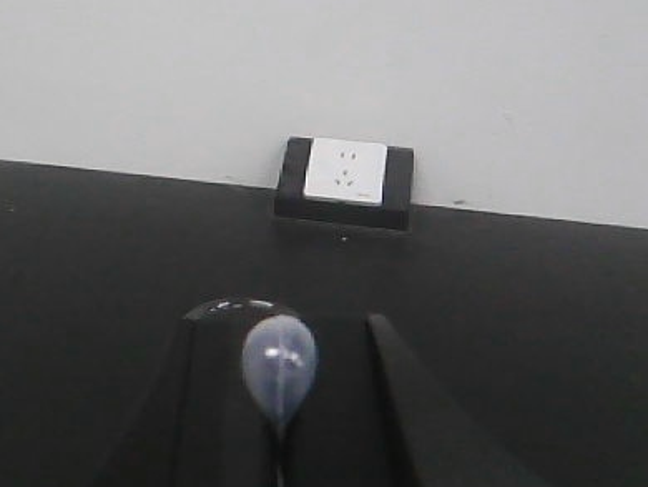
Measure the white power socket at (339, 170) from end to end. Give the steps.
Physical size ≈ 8.5 cm
Opposite edges: (307, 167), (383, 175)
Apparent size = √((383 - 307)² + (175 - 167)²) = 76 px
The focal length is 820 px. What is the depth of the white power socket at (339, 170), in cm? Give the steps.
Depth = focal length × physical size / apparent size = 820 × 8.5 / 76 = 91.7 cm
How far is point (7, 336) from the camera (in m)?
0.637
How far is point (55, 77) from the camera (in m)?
0.987
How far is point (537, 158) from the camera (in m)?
0.919
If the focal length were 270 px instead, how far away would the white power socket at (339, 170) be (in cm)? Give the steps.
Depth = focal length × physical size / apparent size = 270 × 8.5 / 76 = 30.2 cm
